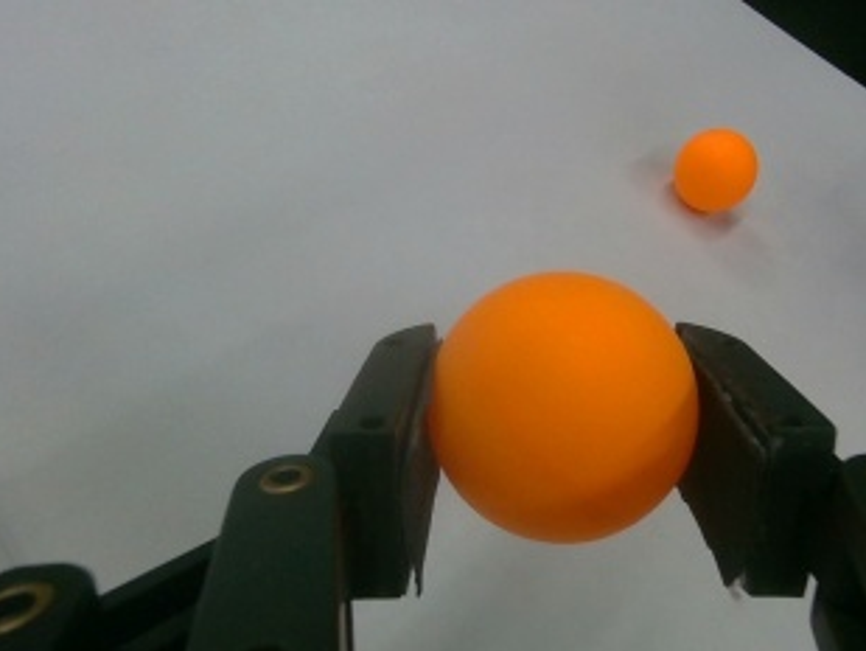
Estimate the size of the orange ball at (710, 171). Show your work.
Real span: about 3.7 cm
Endpoints: (676, 171), (758, 171)
Apparent span = 758 - 676 = 82 px
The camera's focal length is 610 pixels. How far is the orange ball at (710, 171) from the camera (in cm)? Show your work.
Depth = focal length * real span / apparent span = 610 * 3.7 / 82 = 27.5 cm
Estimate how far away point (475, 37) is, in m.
0.35
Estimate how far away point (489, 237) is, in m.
0.26
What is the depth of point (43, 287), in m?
0.19
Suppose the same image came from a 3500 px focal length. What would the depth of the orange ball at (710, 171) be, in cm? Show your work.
Depth = focal length * real span / apparent span = 3500 * 3.7 / 82 = 157.9 cm
